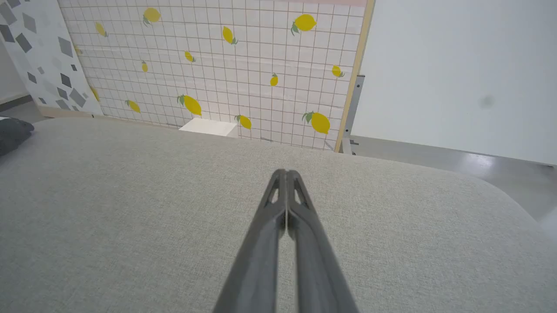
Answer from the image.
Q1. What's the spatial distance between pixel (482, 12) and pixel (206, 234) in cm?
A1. My estimate is 112.9 cm.

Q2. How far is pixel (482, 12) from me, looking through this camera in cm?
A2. Close to 72.7 cm.

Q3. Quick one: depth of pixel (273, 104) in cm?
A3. It's about 90.9 cm away.

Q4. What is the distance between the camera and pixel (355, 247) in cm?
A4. About 24.1 cm from the camera.

